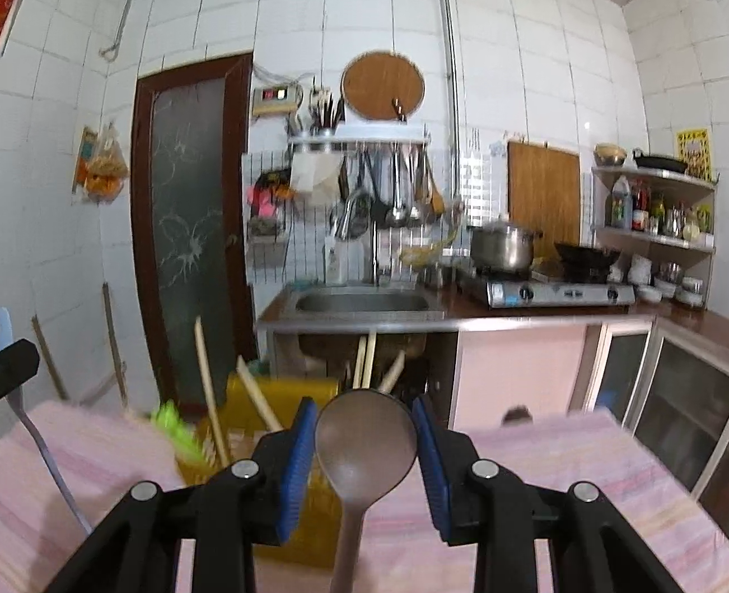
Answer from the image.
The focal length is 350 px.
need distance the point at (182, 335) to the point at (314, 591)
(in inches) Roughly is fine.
65 in
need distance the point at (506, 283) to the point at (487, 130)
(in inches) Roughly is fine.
32 in
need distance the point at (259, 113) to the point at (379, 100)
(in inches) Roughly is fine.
21 in
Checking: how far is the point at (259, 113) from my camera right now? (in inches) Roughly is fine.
52 in
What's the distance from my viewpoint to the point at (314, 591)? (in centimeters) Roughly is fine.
22 cm
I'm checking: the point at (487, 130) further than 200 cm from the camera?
no
